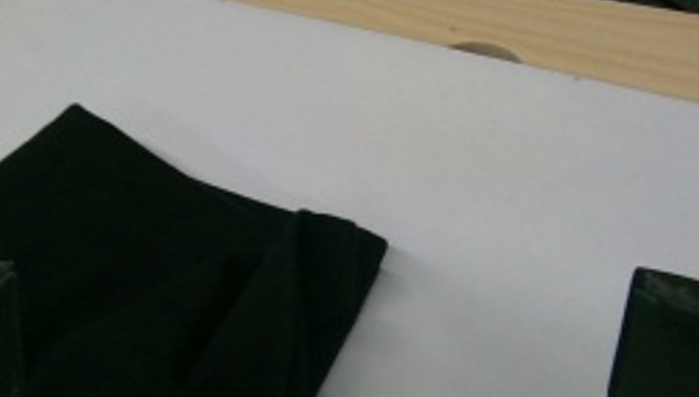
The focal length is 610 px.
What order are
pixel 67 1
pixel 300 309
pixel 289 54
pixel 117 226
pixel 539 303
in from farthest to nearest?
pixel 67 1
pixel 289 54
pixel 117 226
pixel 539 303
pixel 300 309

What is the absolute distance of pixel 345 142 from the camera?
276 millimetres

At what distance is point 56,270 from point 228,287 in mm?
86

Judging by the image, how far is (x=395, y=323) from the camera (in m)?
0.217

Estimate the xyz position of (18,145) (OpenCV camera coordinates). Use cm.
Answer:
(-16.8, -2.7, 28.6)

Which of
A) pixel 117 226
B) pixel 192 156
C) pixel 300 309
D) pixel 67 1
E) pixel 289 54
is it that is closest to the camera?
pixel 300 309

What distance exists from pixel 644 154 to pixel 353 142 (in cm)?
11.7

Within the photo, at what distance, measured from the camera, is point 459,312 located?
21.9cm

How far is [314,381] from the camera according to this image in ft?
0.658

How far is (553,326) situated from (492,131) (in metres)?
0.095

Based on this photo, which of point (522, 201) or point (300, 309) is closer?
point (300, 309)

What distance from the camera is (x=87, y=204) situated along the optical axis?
0.837 ft

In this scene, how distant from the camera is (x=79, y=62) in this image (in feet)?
1.078

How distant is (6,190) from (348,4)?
23.1 centimetres

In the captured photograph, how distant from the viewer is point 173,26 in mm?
345

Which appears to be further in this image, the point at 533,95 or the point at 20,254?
the point at 533,95

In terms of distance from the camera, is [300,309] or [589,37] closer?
[300,309]

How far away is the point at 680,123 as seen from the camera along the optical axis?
0.899ft

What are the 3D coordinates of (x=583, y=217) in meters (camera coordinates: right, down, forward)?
(0.087, 0.008, 0.244)

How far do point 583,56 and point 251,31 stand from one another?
0.176 metres

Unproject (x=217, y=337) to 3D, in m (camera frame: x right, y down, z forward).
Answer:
(-0.040, 0.043, 0.179)

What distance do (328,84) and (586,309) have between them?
0.511 feet

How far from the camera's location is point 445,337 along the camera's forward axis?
21.3 cm
